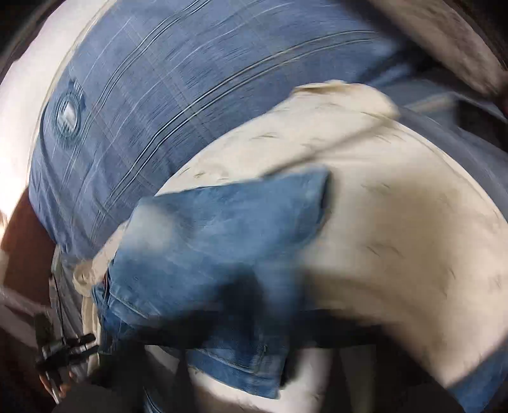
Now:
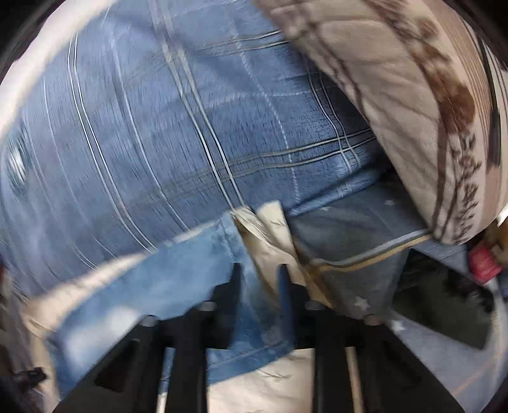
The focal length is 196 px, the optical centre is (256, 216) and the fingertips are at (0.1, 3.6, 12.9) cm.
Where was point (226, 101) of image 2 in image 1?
[278, 7]
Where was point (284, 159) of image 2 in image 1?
[329, 42]
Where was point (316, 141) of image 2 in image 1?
[350, 30]
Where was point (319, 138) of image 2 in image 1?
[352, 28]
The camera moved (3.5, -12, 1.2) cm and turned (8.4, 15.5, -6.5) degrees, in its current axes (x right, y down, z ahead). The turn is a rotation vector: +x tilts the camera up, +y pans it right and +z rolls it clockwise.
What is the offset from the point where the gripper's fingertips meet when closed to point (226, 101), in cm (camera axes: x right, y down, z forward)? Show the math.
Match in image 1: (278, 7)
Lens distortion: too large to triangulate
Estimated depth ≈ 16.3 cm
Right of the camera ≈ -2.9 cm
Down from the camera ≈ -11.0 cm
Offset = (right, down, depth) − fingertips = (-2.9, -11.0, 16.3) − (0.1, 3.6, 12.9) = (-3.0, -14.6, 3.4) cm
Between the fingers? no
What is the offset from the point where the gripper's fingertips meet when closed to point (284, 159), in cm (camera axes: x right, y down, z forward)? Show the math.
Match in image 1: (329, 42)
Lens distortion: too large to triangulate
Estimated depth ≈ 19.5 cm
Right of the camera ≈ 2.9 cm
Down from the camera ≈ -5.9 cm
Offset = (right, down, depth) − fingertips = (2.9, -5.9, 19.5) − (0.1, 3.6, 12.9) = (2.8, -9.5, 6.6) cm
Between the fingers? no
